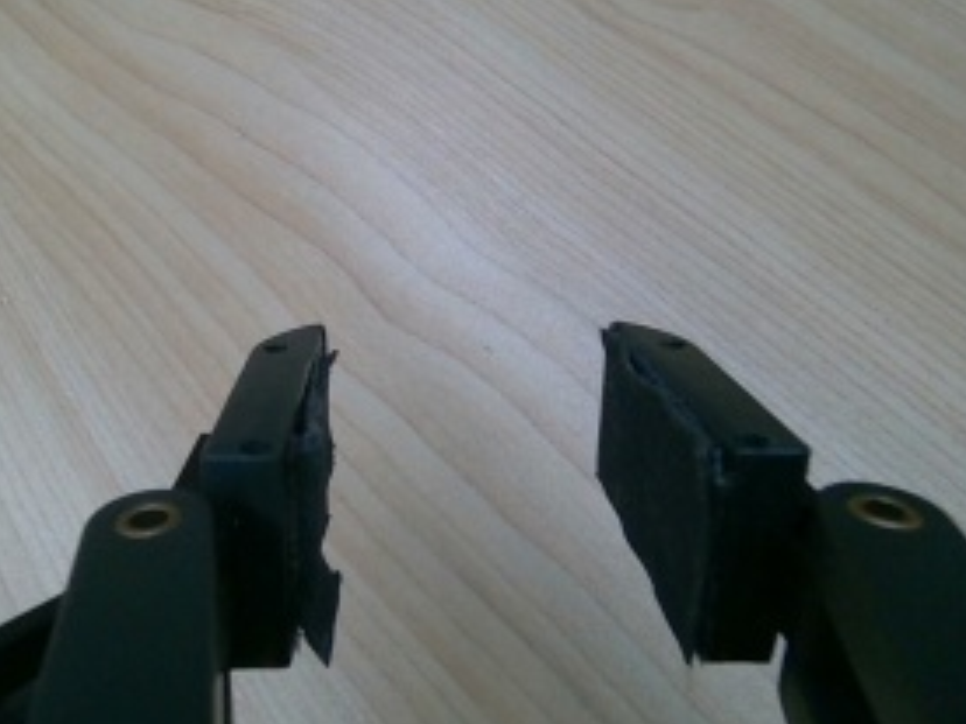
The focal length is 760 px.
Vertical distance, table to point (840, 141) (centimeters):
0.0
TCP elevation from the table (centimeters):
5.4
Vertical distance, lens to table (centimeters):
15.8
